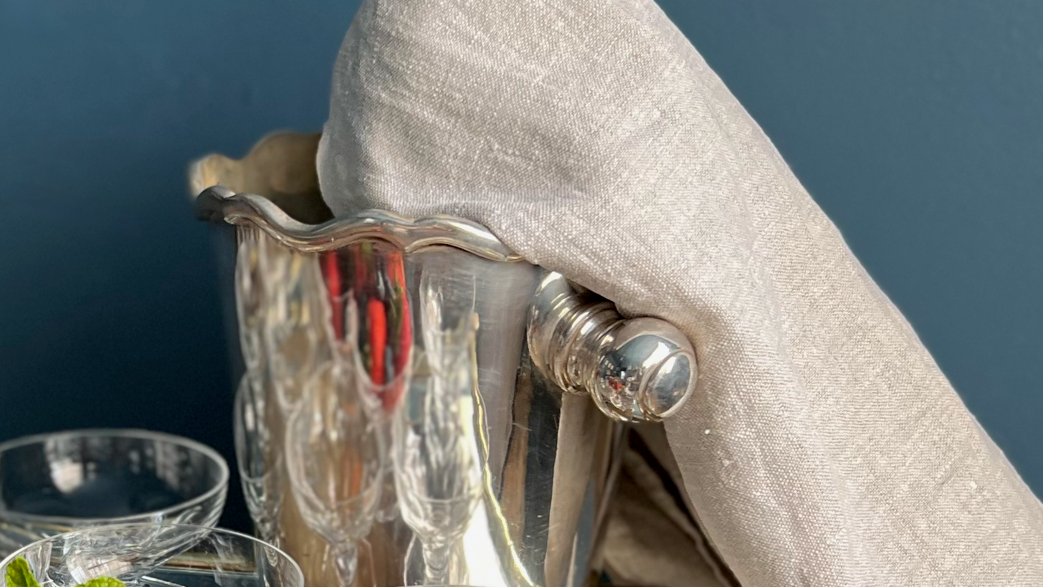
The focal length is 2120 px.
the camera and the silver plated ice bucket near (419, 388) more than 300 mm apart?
Yes.
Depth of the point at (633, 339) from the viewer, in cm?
64.2 cm.
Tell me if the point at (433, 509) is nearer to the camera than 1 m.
Yes.
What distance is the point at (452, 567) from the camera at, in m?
0.703 m.
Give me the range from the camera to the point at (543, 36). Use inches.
26.3 in.
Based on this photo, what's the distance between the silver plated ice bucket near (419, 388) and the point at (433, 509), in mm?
44 mm.
